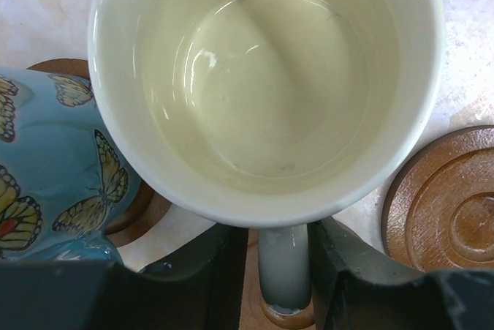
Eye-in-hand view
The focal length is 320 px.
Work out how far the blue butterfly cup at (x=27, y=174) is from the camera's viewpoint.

3.8 in.

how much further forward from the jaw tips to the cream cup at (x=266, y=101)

Looks like 2.0 in.

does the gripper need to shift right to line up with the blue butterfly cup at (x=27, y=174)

No

